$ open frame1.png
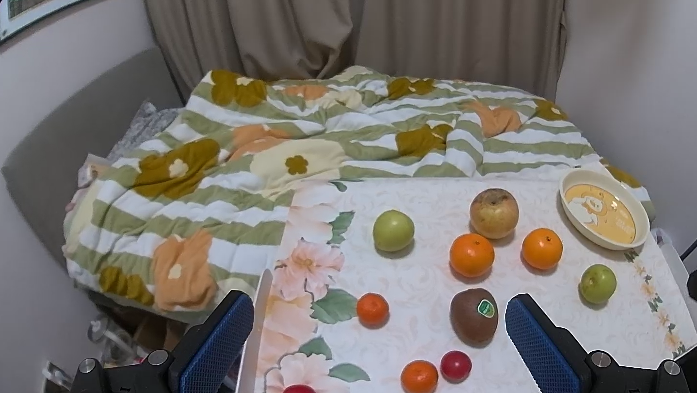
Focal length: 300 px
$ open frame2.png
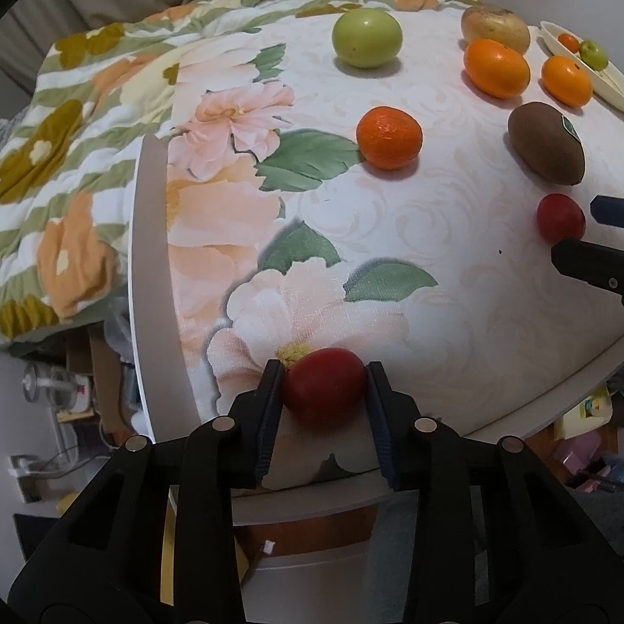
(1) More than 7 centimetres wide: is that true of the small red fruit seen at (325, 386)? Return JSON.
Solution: {"value": false}
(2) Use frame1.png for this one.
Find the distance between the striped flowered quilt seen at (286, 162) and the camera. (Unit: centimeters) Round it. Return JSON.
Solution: {"value_cm": 81}
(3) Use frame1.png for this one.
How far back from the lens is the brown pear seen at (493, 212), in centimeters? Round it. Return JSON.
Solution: {"value_cm": 38}
